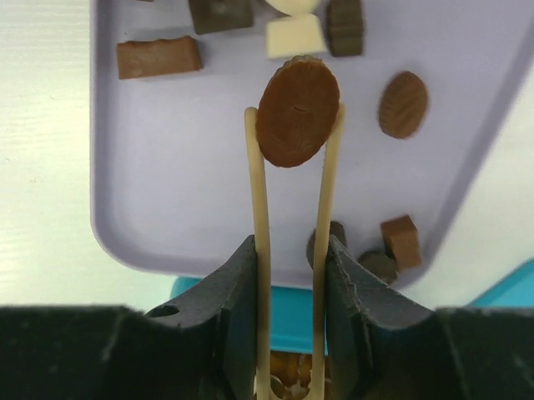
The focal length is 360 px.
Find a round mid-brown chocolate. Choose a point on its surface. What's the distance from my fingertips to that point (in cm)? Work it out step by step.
Where the fingertips would meet: pixel (292, 241), depth ≈ 15.0 cm
Round mid-brown chocolate: pixel (299, 106), depth ≈ 10.8 cm
Ahead = object depth − fingertip depth = 10.8 − 15.0 = -4.2 cm
Right of the fingertips ≈ 0.3 cm
Down from the fingertips ≈ -4.5 cm
Straight-line distance = √(ahead² + right² + down²) = √((-4.2)² + 0.3² + (-4.5)²) = 6.2 cm
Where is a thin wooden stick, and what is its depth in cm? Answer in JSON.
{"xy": [257, 172], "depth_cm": 12.3}
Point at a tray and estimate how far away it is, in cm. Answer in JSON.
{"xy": [171, 196], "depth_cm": 21.3}
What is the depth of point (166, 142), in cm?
19.8
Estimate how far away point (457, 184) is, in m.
0.233
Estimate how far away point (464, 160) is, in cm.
22.6
